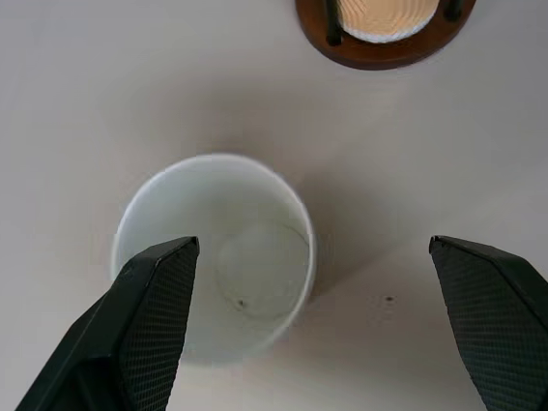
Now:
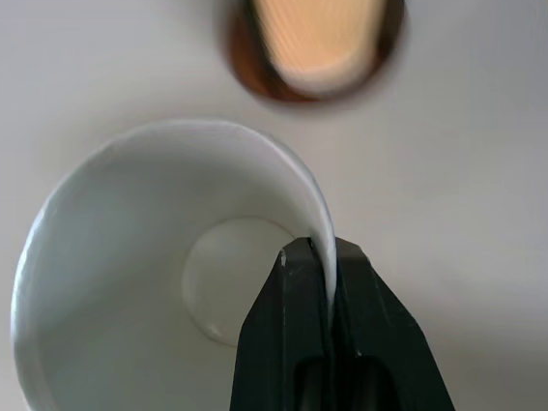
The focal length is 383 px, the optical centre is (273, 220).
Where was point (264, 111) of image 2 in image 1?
[319, 54]
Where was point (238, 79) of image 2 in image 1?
[299, 20]
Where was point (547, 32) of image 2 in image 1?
out of view
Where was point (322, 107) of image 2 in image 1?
[377, 56]
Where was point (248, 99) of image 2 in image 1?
[306, 40]
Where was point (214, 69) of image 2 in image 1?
[277, 7]
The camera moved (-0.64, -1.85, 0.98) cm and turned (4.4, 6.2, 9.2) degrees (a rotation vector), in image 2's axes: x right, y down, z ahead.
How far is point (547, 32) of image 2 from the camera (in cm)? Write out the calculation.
In image 1: out of view, so can't triangulate
Depth by eye ≈ 20.6 cm
